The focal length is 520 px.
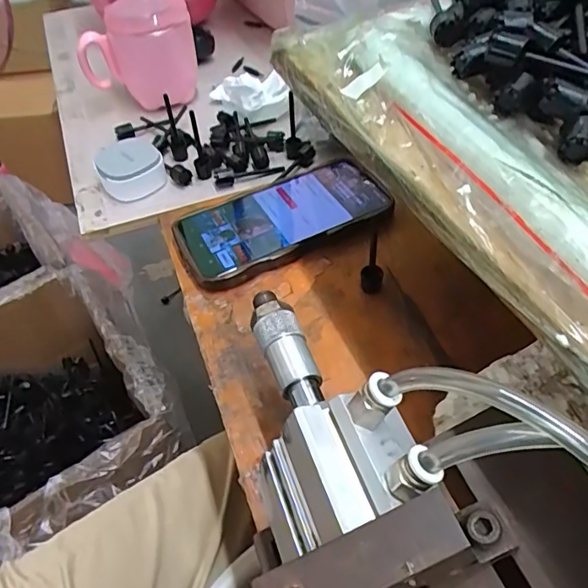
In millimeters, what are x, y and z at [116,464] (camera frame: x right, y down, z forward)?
(-195, 187, 565)

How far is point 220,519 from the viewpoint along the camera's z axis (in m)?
0.43

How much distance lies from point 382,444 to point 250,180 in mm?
308

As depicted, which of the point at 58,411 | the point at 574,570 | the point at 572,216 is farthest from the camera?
the point at 58,411

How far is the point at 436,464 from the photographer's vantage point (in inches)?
7.00

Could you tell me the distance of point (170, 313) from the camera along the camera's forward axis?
128.5 cm

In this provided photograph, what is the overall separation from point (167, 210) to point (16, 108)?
3.485ft

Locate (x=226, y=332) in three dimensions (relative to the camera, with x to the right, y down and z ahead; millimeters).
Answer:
(-46, 26, 351)

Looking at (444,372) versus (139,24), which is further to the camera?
(139,24)

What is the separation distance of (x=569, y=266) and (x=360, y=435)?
0.317 feet

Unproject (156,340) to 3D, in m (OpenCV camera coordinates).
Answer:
(-0.344, 0.115, 1.292)

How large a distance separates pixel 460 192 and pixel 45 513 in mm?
555

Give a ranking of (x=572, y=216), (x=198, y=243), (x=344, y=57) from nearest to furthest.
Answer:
(x=572, y=216)
(x=344, y=57)
(x=198, y=243)

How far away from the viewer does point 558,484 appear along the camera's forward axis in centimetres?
21.9

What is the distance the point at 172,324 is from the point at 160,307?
0.168 ft

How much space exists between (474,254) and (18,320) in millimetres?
724

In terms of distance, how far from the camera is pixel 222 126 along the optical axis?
1.616 ft

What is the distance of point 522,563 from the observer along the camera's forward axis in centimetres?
20.9

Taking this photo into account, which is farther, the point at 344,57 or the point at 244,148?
the point at 244,148

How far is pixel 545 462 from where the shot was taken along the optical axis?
8.80 inches

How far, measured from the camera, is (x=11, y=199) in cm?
91.0

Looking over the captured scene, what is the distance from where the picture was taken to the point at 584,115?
0.22 meters

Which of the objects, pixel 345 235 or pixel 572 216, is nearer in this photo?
pixel 572 216
